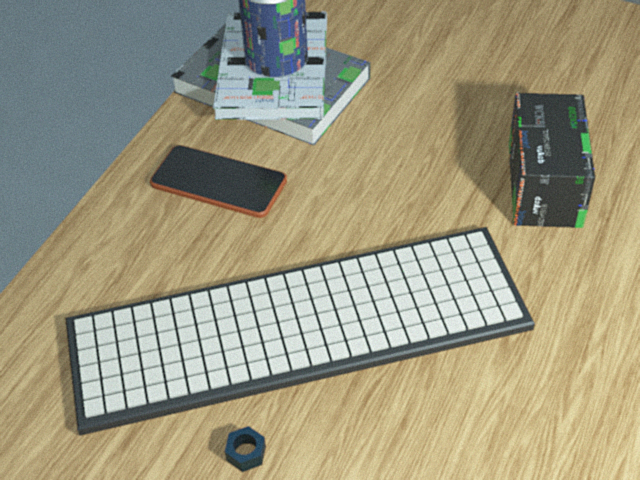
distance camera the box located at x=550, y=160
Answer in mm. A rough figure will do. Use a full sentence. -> The distance between the lens and the box located at x=550, y=160 is 1016 mm.
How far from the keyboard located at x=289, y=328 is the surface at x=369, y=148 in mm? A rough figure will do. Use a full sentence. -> The straight-line distance between the surface at x=369, y=148 and the keyboard located at x=289, y=328 is 277 mm.
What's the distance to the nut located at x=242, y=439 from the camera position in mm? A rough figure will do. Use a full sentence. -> From the viewpoint of this photo, the nut located at x=242, y=439 is 893 mm away.
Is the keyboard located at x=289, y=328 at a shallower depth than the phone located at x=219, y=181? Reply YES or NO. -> YES
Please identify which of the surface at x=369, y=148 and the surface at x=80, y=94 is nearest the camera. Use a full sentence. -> In this photo, of the surface at x=369, y=148 and the surface at x=80, y=94, the one closer to the camera is the surface at x=369, y=148.
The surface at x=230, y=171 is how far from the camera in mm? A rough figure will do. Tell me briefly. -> The depth at the surface at x=230, y=171 is 1117 mm.
